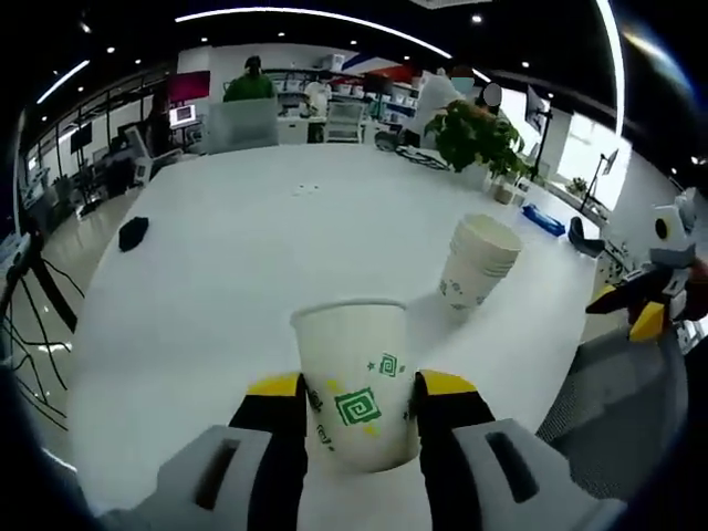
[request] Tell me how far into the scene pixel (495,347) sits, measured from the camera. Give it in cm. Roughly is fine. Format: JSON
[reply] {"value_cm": 24}
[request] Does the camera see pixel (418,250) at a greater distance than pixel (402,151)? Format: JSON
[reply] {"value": false}
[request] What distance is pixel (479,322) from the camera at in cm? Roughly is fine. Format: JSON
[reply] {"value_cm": 27}
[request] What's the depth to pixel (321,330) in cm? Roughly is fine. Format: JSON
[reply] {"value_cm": 10}
